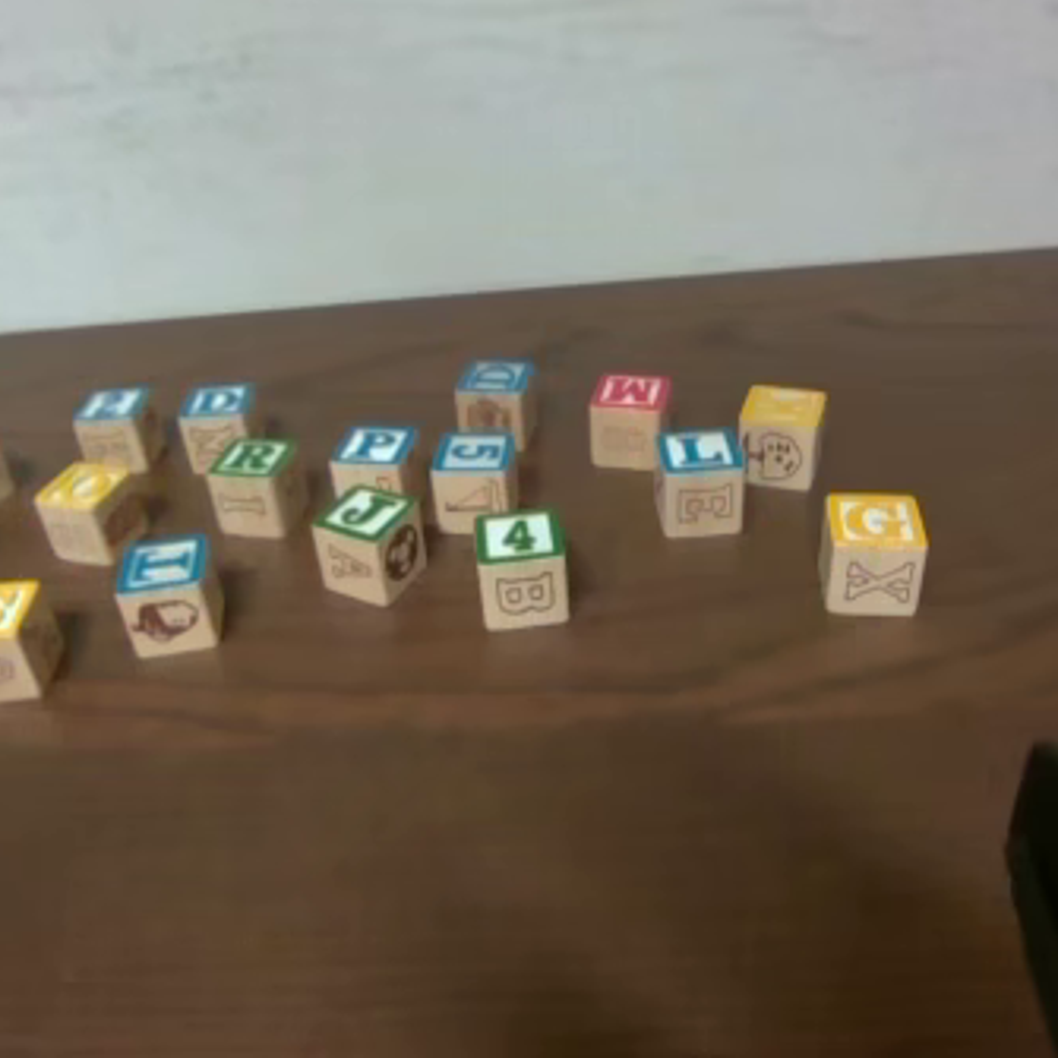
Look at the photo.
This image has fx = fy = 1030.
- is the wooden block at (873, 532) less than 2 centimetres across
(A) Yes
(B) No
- B
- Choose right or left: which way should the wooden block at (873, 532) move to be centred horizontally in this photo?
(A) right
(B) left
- B
